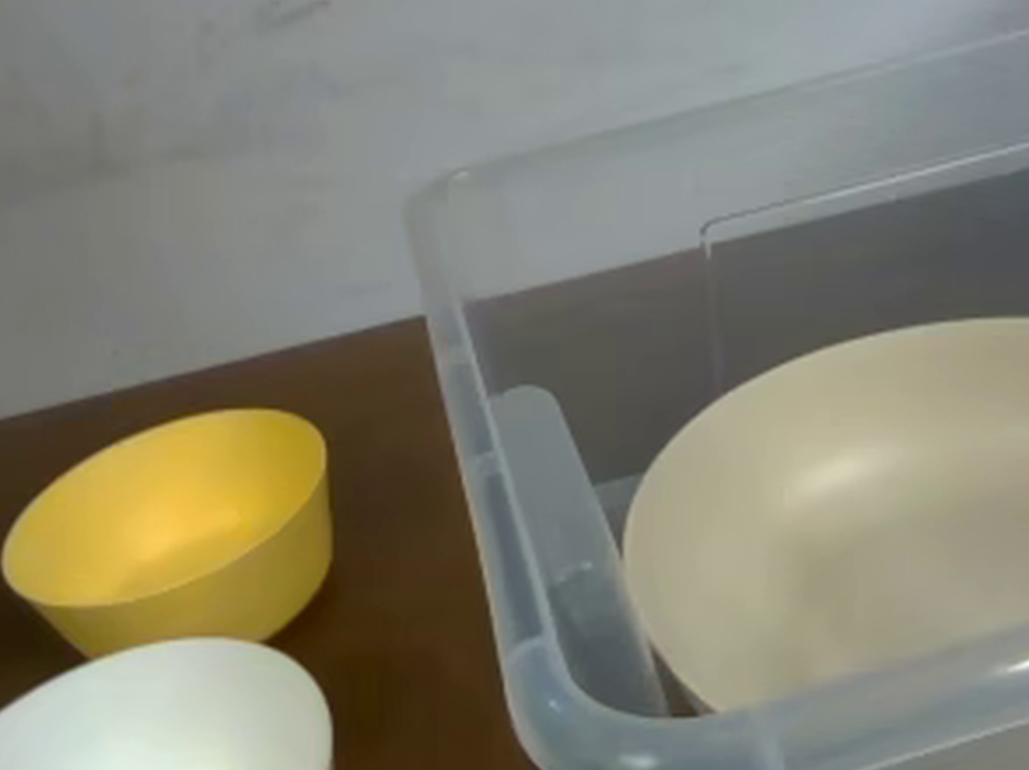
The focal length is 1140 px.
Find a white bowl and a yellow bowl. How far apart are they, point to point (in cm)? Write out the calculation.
White bowl: at (159, 757), depth ≈ 33.9 cm
Yellow bowl: at (176, 533), depth ≈ 44.7 cm
Gap in the image plane ≈ 6.4 cm
Depth gap = 44.7 - 33.9 = 10.8 cm
Straight-line distance = √(gap in the image plane² + depth gap²) = √(6.4² + 10.8²) = 12.6 cm
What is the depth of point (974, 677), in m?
0.16
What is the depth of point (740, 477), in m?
0.35
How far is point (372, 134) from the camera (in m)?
0.59
